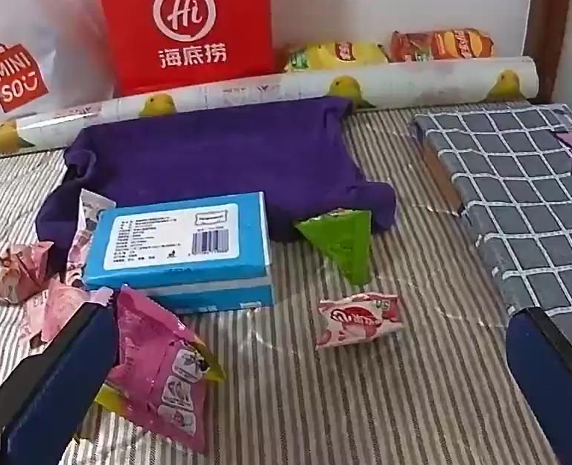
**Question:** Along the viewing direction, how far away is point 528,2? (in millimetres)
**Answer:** It's 650 mm away.

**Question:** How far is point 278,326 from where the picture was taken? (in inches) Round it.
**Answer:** The camera is 15 in from point 278,326.

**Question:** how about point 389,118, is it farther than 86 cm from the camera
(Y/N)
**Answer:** N.

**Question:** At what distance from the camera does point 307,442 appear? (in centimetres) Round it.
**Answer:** I'd say 30 cm.

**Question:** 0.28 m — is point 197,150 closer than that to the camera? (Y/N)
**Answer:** N.

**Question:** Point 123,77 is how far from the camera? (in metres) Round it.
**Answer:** Somewhere near 0.60 m.

